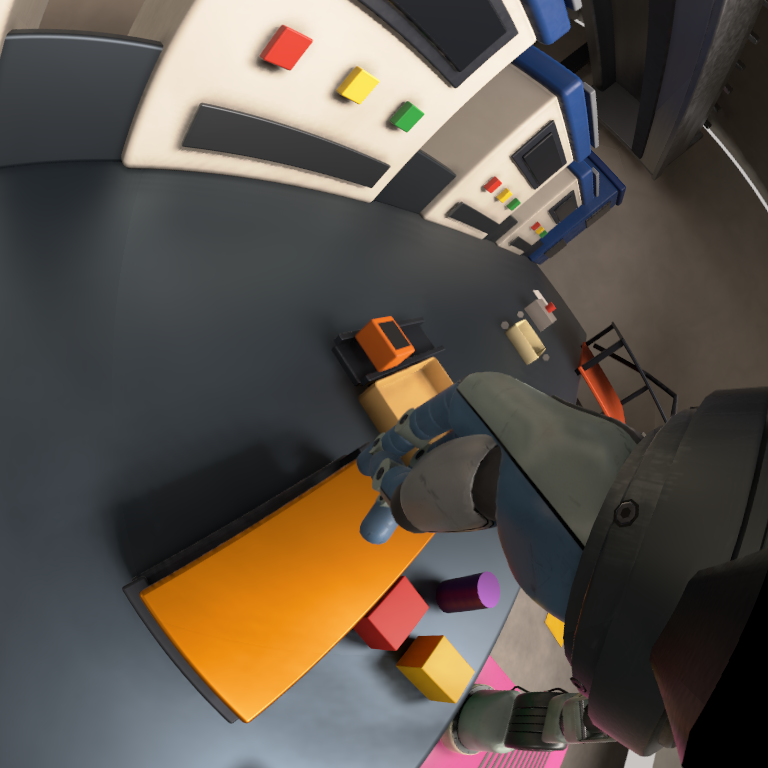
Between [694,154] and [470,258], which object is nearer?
[470,258]

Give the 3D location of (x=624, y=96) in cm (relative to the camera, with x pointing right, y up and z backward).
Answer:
(339.3, 405.6, -280.5)

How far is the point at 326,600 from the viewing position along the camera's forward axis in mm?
244

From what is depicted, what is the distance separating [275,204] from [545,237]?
11.734 feet

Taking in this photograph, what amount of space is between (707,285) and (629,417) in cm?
242.7

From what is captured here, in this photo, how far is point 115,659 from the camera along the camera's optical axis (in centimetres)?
17.4

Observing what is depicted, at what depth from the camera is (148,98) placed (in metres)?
0.360

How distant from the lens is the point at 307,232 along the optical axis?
75.1 centimetres

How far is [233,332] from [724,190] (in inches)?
245.75

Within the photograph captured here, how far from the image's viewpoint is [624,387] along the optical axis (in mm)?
4456

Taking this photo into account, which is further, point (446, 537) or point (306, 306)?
point (306, 306)

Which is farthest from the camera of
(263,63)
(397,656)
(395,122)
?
(395,122)

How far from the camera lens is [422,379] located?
0.726 meters

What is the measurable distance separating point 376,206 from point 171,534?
1.200 meters

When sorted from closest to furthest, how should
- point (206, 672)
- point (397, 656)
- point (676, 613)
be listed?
point (676, 613), point (206, 672), point (397, 656)

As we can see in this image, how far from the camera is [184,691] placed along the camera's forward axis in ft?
0.644

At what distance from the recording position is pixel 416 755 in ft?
0.880

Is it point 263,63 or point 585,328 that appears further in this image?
point 585,328

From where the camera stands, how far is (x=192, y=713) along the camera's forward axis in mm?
185

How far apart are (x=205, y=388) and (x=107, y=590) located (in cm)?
26.9

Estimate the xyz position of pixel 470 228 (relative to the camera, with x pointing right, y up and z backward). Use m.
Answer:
(0.498, 0.896, -1.814)

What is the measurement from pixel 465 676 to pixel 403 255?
3.501 feet

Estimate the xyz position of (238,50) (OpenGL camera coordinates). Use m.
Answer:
(-0.262, 0.601, -0.375)
